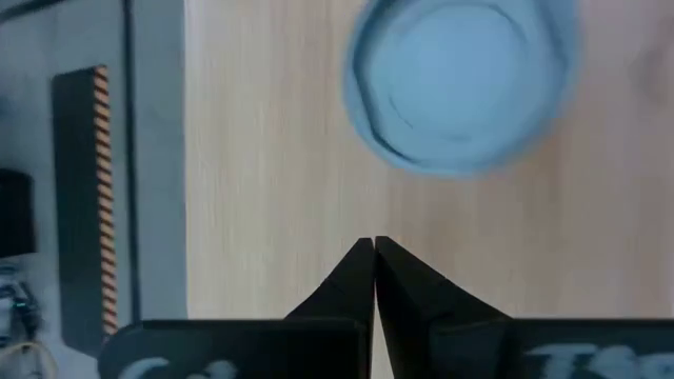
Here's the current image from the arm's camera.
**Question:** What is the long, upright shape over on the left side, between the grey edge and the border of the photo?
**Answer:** It looks like a dark flat panel with a diagonally striped strip along its right side.

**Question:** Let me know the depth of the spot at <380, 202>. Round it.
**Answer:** about 0.14 m

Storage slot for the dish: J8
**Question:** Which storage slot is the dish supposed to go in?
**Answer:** Slot J8

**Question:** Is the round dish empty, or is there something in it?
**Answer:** The dish looks empty.

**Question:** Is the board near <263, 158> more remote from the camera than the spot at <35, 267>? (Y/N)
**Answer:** N

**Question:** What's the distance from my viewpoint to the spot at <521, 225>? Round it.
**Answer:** about 0.13 m

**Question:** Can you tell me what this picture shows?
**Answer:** A robot's black gripper is seen over a pale wood-grain surface with a round blue dish on it, and a grey area with some dark items lies off to the left.

